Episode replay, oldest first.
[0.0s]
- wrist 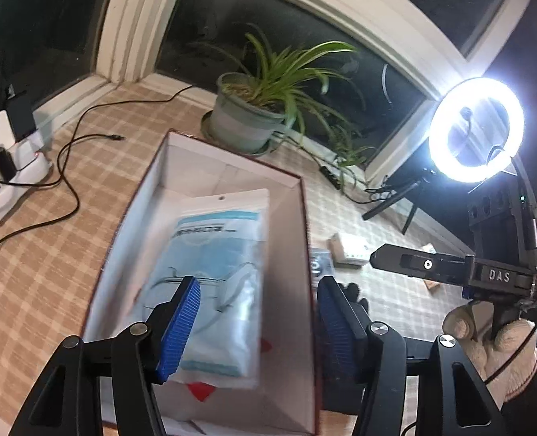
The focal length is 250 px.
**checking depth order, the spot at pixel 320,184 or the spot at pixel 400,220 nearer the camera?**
The spot at pixel 320,184.

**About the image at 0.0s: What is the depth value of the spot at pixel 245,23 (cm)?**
40.1 centimetres.

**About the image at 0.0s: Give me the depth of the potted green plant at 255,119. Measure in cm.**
39.1 centimetres.

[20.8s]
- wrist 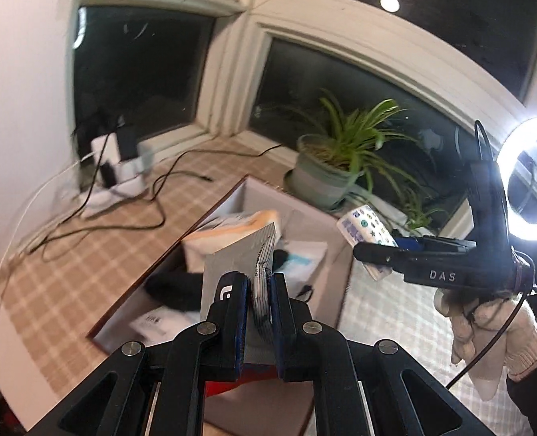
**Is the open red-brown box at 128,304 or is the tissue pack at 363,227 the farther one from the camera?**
The tissue pack.

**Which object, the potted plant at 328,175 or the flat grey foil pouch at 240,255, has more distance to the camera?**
The potted plant.

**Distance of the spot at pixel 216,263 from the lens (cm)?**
14.9 centimetres.

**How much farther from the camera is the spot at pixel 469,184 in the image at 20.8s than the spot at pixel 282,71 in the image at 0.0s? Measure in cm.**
7.9 centimetres.

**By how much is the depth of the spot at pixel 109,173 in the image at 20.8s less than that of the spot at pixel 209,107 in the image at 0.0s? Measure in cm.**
18.0 centimetres.

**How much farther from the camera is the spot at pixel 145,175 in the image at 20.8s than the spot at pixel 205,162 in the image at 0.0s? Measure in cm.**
13.9 centimetres.

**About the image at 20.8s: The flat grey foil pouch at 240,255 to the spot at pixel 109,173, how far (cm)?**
32.4 centimetres.

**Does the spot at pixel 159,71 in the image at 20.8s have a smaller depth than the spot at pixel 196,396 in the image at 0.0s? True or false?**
False.

